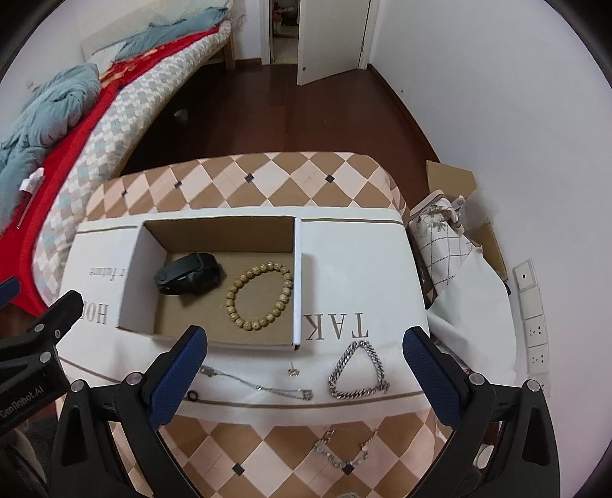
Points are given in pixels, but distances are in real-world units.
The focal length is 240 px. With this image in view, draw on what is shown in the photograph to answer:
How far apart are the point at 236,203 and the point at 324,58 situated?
5.569 feet

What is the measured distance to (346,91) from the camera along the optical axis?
53.16 inches

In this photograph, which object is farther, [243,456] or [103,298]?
[103,298]

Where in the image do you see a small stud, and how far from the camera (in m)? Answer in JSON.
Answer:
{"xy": [293, 371], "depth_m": 0.233}

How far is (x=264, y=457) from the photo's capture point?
188mm

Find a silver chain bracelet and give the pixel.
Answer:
(357, 372)

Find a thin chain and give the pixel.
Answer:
[256,384]

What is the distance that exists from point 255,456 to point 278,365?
115mm

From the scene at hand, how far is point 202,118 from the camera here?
1137 millimetres

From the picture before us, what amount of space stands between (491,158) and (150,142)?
1.69 m

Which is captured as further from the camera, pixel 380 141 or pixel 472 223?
pixel 380 141

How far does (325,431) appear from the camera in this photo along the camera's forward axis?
206mm

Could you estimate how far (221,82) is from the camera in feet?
4.52

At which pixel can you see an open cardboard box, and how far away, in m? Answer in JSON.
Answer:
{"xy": [296, 284], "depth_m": 0.200}

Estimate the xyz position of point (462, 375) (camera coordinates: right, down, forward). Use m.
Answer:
(0.058, 0.042, 0.065)

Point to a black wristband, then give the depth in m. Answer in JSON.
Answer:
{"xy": [187, 274], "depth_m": 0.223}

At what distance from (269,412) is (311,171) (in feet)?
1.10

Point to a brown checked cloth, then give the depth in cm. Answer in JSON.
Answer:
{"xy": [268, 180], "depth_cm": 33.9}

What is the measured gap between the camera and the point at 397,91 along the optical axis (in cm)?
123.1

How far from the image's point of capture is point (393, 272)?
0.29 metres

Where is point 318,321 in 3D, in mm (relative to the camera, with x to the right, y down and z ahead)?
(16, 68, 258)

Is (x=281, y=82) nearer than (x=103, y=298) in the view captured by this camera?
No

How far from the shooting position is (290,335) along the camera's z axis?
249mm
